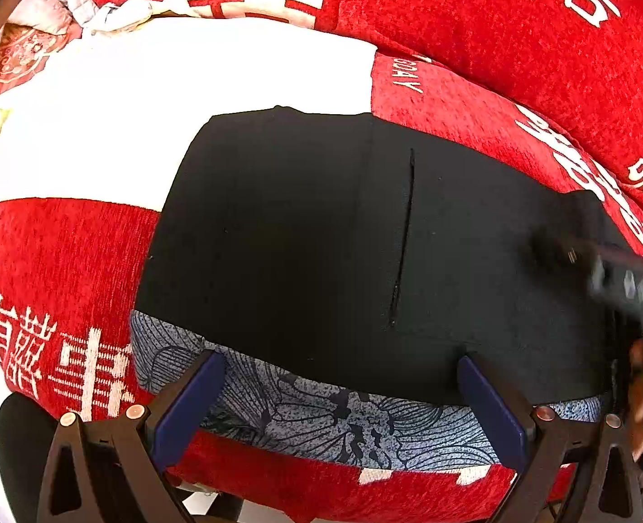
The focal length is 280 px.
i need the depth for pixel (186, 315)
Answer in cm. 11.2 cm.
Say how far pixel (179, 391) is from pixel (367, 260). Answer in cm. 9.3 cm.
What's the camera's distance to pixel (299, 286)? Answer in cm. 11.9 cm.
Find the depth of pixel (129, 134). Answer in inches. 6.7 in.
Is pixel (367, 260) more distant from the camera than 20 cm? No.
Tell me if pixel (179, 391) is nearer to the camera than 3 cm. No.
